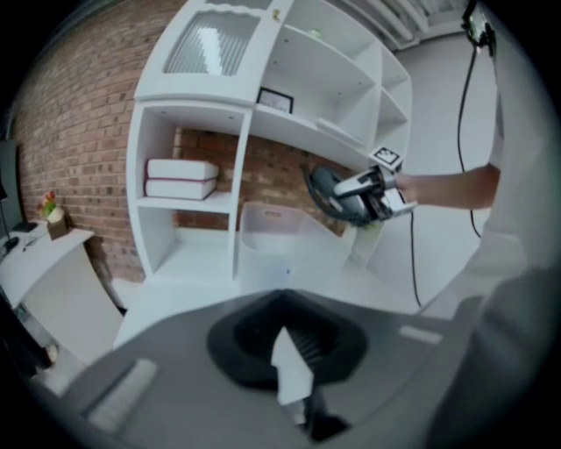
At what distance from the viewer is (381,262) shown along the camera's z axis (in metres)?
0.793

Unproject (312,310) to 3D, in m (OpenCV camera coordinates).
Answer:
(0.019, 0.051, 0.071)

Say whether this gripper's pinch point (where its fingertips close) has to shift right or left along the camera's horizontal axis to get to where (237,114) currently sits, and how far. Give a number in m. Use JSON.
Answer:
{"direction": "left", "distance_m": 0.114}

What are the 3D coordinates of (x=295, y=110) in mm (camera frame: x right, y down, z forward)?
(61, -502, 465)

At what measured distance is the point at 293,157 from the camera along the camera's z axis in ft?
2.014

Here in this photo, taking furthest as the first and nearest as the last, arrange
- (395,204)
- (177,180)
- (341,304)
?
1. (177,180)
2. (395,204)
3. (341,304)

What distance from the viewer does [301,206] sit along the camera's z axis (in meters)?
0.741

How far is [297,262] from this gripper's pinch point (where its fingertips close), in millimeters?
125

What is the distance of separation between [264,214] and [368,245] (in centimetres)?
59.2

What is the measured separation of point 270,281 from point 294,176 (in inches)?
21.95

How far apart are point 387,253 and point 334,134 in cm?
85.5

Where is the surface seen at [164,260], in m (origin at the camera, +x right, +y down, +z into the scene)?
(-0.439, 0.130, 0.389)

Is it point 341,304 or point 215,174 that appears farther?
point 215,174

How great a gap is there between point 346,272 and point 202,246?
690 mm

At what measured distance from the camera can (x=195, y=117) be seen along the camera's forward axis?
26.3cm

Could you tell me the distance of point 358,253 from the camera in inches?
28.36

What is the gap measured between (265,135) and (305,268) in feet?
1.605

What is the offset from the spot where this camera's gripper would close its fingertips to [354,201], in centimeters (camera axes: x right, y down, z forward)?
(14.6, -10.4, 14.6)

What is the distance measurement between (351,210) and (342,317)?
9.87 inches

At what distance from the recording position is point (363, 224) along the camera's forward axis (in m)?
0.260

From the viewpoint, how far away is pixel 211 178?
410 mm

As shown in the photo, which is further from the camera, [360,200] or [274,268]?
[360,200]

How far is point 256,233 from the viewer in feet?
2.015

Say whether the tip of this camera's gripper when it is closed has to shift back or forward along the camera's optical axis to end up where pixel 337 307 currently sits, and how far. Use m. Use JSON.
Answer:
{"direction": "back", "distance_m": 0.043}

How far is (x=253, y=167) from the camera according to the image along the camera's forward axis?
0.578 meters

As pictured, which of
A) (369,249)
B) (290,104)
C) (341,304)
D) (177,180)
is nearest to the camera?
(341,304)
